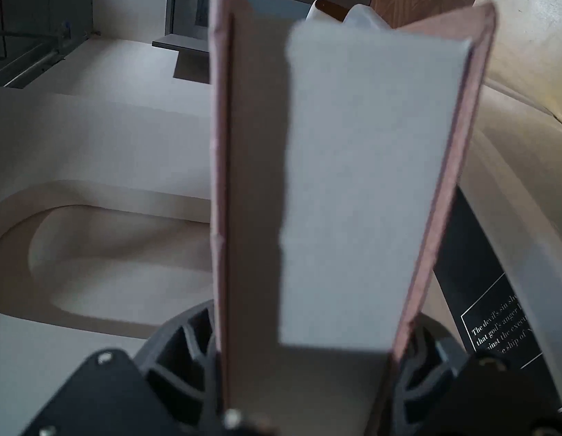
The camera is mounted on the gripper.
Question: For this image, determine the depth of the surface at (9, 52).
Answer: The depth is 3.415 meters.

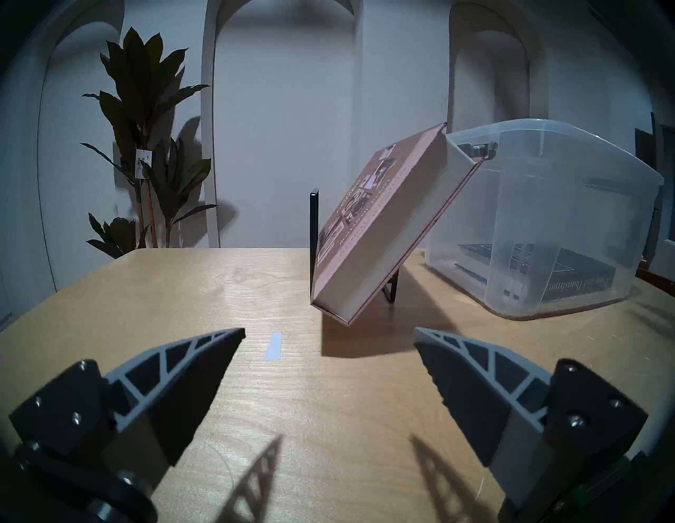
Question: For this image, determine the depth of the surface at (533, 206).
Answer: The depth is 0.247 meters.

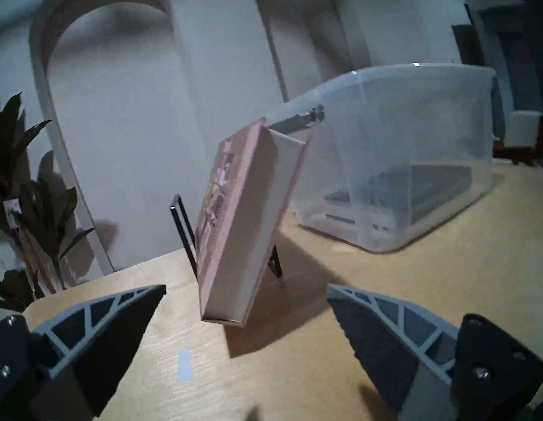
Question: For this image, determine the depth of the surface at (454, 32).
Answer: The depth is 2.422 meters.

